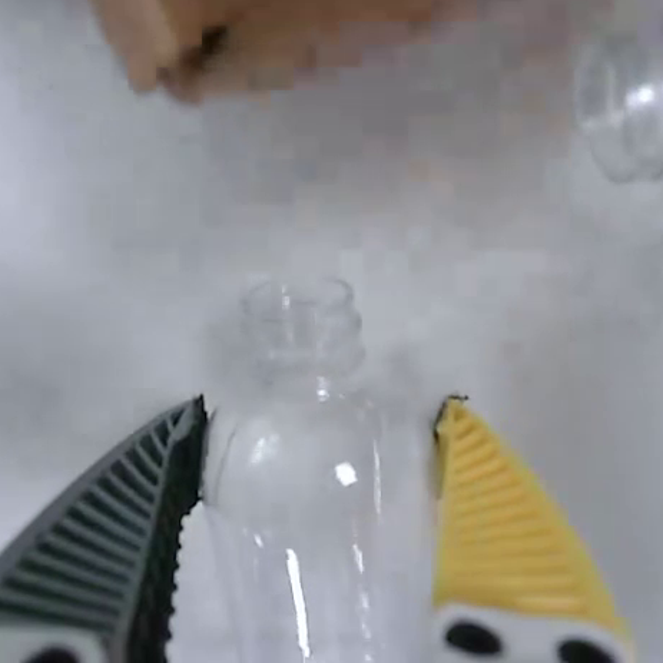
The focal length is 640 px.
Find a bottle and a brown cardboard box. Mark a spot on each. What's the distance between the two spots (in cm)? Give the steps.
Bottle: at (653, 82), depth ≈ 10.5 cm
Brown cardboard box: at (199, 36), depth ≈ 10.1 cm
Gap in the image plane ≈ 7.3 cm
Depth gap = 10.5 − 10.1 = 0.4 cm
Total distance = √(gap in the image plane² + depth gap²) = √(7.3² + 0.4²) = 7.3 cm
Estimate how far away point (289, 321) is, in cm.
12.2
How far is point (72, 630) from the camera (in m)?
0.075
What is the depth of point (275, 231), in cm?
11.7
